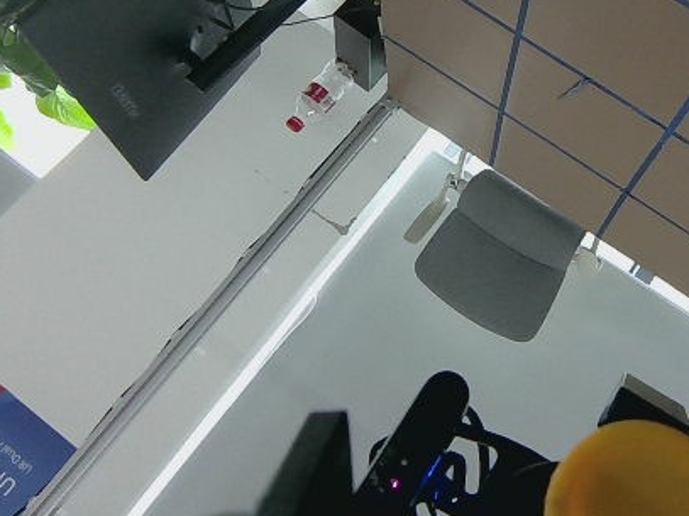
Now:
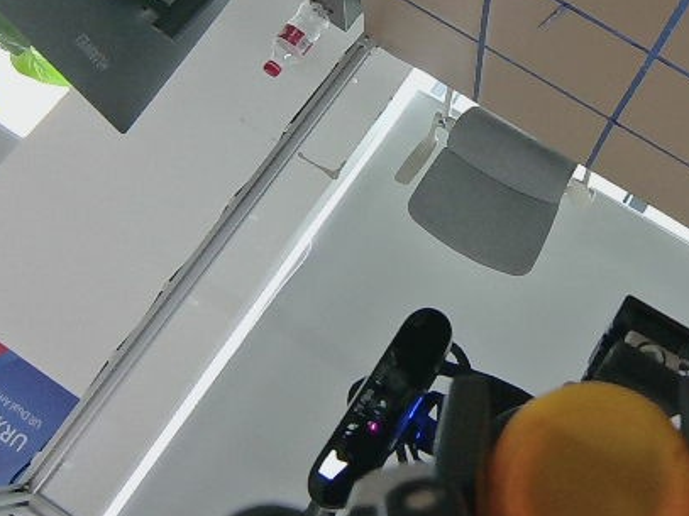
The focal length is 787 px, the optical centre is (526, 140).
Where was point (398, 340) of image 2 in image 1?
[421, 400]
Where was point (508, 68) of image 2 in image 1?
[526, 135]
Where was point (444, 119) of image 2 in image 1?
[456, 180]
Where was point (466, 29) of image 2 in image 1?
[487, 96]
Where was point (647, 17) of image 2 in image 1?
[666, 95]
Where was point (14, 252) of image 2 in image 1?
[20, 292]
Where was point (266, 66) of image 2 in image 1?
[289, 122]
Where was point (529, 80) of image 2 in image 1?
[545, 148]
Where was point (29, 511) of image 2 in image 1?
out of view
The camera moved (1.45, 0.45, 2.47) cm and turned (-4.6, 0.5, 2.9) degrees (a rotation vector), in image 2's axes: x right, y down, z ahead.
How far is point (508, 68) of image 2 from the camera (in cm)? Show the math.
In image 1: (526, 135)
Lens distortion: small
Corrected for the turn = (526, 135) rotated by (4.6, -0.5, -2.9) degrees = (517, 72)
Shift in x = 517 - 508 = 9 px, too small to triangulate
Depth by eye ~ 126.8 cm
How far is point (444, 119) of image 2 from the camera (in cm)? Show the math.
In image 1: (456, 180)
Lens distortion: small
Corrected for the turn = (456, 180) rotated by (4.6, -0.5, -2.9) degrees = (450, 120)
Shift in x = 450 - 444 = 6 px, too small to triangulate
Depth by eye ~ 246.7 cm
